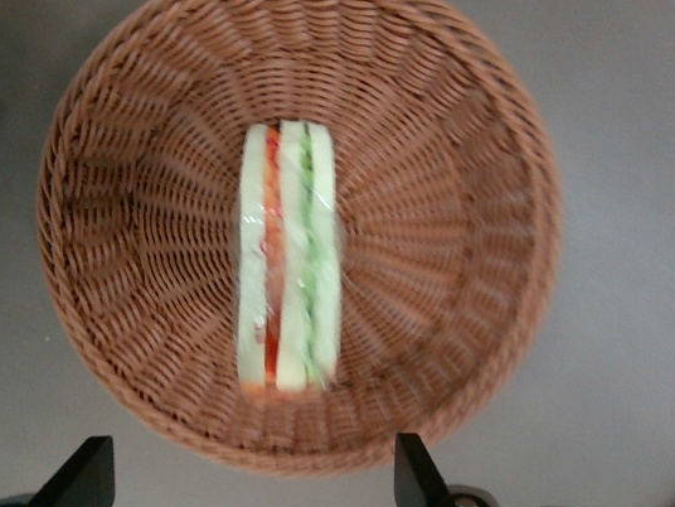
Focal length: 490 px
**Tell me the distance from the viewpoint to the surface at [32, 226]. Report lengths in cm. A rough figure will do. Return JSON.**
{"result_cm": 33}

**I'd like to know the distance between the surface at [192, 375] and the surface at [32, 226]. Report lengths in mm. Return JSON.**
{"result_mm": 150}

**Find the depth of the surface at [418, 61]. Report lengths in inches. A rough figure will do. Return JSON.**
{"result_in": 10}

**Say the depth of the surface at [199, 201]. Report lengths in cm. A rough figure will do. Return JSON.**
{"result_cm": 30}

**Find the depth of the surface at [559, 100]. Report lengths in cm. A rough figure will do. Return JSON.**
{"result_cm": 30}

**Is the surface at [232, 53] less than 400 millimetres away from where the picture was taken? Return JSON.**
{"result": true}

